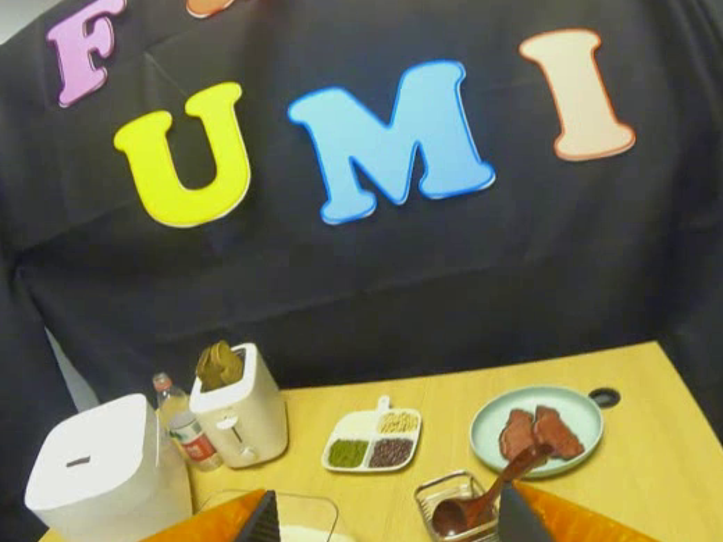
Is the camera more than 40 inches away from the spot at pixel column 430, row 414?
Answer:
Nope
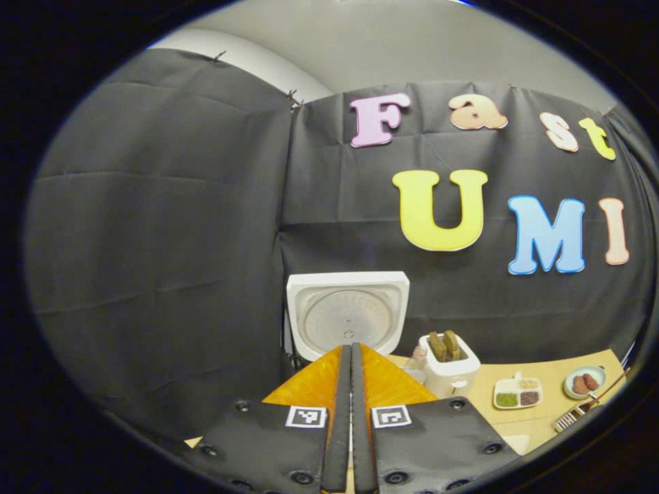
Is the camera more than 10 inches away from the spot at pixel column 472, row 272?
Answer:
Yep
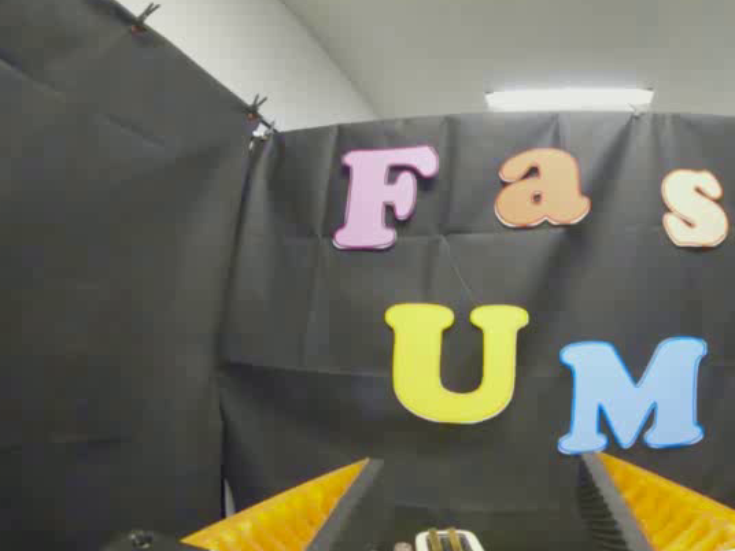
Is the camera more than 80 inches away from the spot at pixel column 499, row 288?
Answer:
Nope
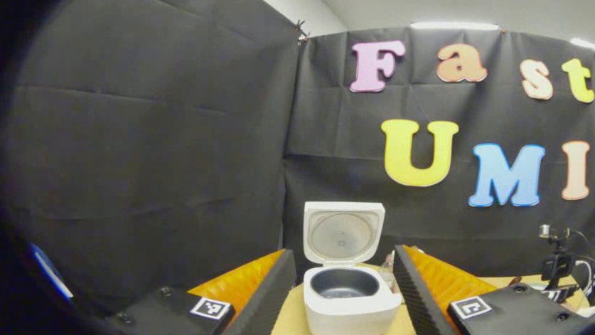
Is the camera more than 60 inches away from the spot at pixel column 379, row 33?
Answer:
Nope
